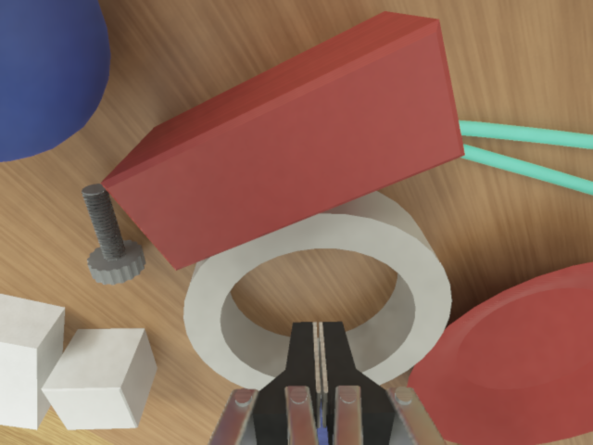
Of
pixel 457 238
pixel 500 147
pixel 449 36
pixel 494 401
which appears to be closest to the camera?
pixel 449 36

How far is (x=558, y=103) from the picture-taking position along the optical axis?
0.381ft

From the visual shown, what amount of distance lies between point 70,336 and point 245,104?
0.514ft

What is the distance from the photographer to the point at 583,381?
0.638 feet

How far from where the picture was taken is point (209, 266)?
0.12m

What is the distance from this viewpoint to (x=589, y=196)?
0.448ft

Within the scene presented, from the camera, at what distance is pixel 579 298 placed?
0.533 ft

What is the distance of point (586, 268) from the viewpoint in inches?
5.08

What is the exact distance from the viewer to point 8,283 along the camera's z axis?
15.0 cm

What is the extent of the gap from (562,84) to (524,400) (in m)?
0.18

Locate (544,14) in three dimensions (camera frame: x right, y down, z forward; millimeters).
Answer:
(73, -61, 102)

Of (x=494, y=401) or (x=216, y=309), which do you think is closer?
(x=216, y=309)

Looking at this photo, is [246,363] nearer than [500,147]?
No

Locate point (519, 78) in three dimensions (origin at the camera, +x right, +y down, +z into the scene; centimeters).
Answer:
(7.1, -4.6, 11.1)

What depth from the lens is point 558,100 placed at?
0.379 ft

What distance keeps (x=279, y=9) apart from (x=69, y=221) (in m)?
0.11

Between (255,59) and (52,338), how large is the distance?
0.486 feet
